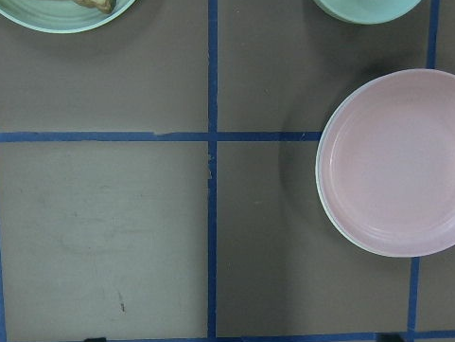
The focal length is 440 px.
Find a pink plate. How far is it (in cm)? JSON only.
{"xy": [411, 157], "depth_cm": 49.4}
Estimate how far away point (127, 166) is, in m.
0.484
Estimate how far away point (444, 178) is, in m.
0.500
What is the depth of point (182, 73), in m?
0.474
